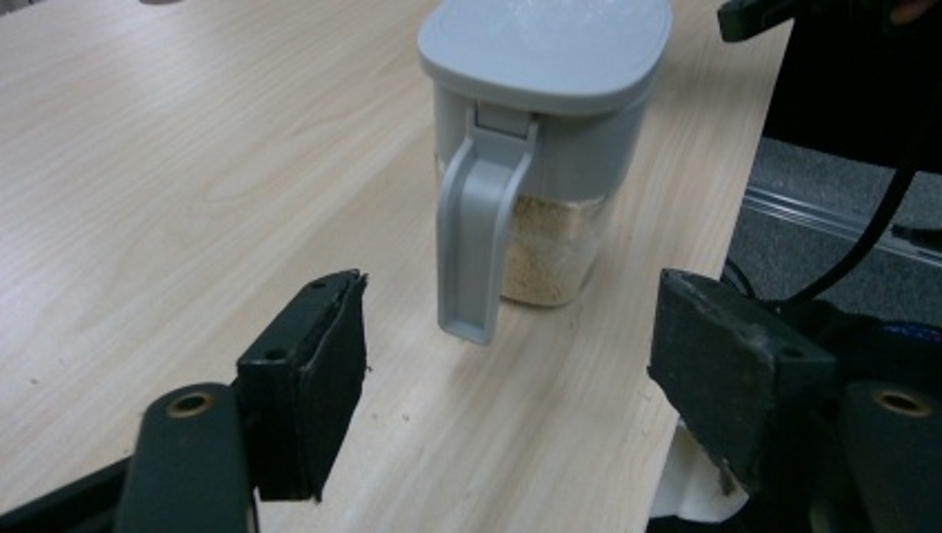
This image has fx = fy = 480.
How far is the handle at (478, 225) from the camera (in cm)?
14.5
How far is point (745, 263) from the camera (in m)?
1.082
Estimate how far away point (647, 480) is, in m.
0.177
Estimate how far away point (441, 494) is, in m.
0.172
